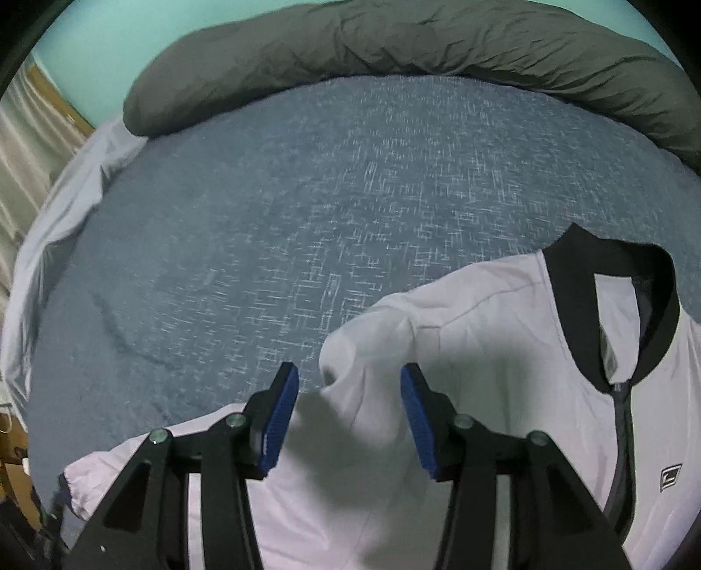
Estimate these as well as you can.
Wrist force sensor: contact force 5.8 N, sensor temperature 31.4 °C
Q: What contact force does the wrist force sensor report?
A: The wrist force sensor reports a contact force of 5.8 N.
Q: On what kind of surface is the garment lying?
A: The garment is lying on a blue-grey fabric surface with a pattern of fine, pale lines.
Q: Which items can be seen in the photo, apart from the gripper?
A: A jacket, a patterned bedspread, a dark grey pillow or bolster, and a curtain
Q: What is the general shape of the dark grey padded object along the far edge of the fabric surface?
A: Long and rounded, like a bolster
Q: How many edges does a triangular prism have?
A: Nine edges
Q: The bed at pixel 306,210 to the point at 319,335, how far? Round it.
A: Straight-line distance, the bed at pixel 306,210 to the point at 319,335: 0.14 m.
